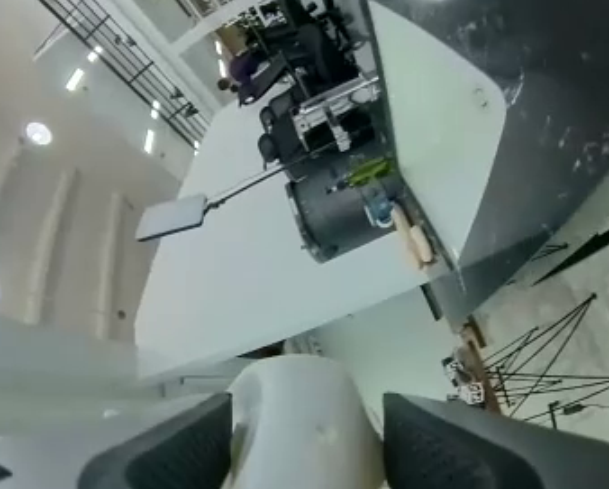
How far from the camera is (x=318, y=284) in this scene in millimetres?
1411

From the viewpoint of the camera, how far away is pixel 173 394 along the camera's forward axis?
1.886 m

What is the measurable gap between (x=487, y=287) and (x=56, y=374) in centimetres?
203.5

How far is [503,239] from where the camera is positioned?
276 mm

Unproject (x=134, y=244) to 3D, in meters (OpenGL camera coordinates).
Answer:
(-3.819, 0.048, -5.547)

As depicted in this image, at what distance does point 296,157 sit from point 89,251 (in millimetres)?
5000

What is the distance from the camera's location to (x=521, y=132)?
6.90 inches

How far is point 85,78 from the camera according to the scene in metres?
4.326

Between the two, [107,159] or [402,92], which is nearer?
[402,92]

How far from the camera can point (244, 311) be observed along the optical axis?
155.4cm

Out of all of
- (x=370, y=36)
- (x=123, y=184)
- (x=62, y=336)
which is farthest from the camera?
(x=123, y=184)

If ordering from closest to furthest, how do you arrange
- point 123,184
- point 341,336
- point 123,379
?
point 123,379, point 341,336, point 123,184

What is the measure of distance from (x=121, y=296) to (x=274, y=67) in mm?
4936

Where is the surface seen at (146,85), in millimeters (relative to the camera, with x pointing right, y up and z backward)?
(-3182, 3288, -4746)

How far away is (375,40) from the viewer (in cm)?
37.7

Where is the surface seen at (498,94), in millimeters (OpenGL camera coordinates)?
(157, 125, -182)

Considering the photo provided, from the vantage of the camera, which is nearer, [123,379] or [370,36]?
[370,36]

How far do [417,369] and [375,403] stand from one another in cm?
92.2

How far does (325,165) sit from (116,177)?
19.955 ft

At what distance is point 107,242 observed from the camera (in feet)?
16.419

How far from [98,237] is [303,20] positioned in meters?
5.506

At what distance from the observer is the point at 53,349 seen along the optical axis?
1.112m
